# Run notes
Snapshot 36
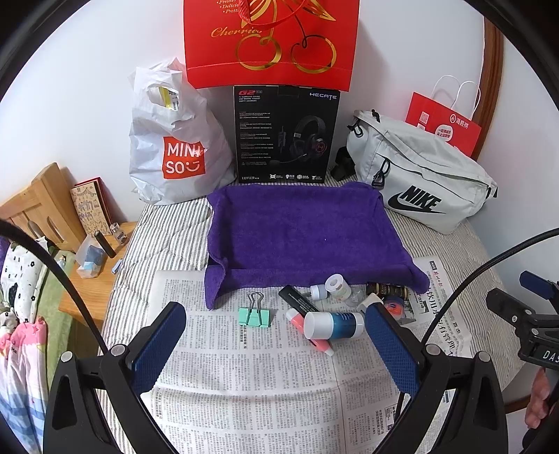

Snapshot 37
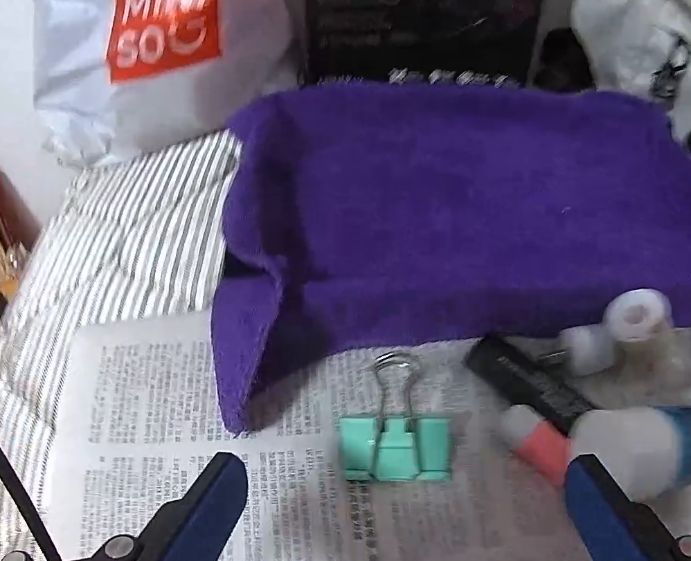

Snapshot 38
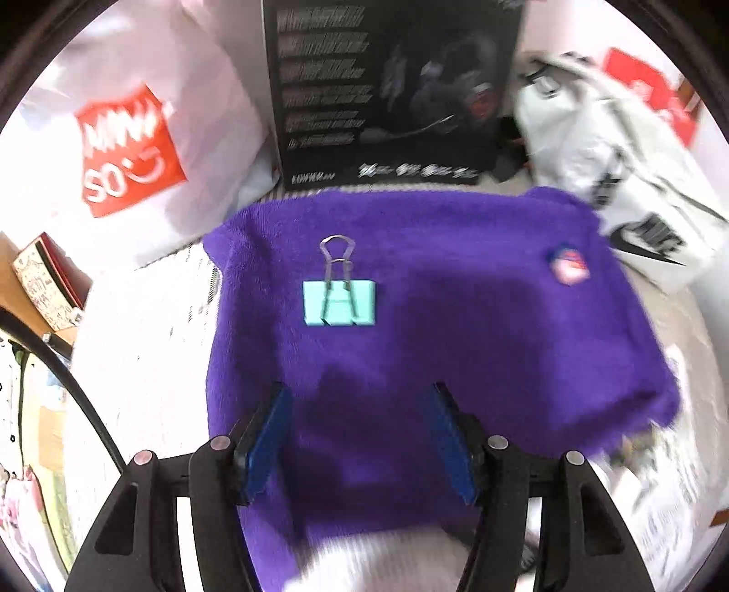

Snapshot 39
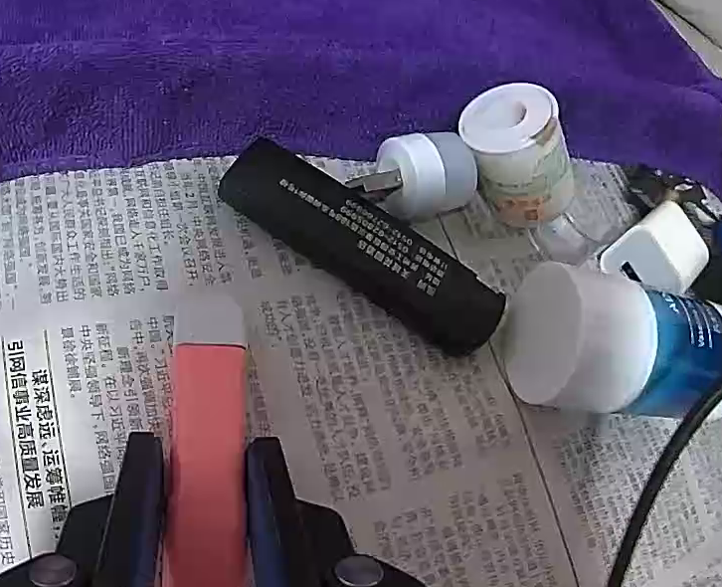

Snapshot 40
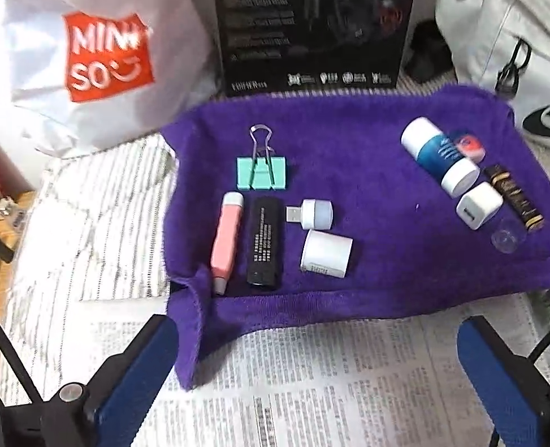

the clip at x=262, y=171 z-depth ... 293 mm
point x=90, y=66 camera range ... 252 mm
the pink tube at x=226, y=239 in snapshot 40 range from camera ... 259 mm
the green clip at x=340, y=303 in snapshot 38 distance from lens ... 168 mm
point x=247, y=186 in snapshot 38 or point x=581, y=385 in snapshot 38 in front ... point x=581, y=385 in snapshot 38
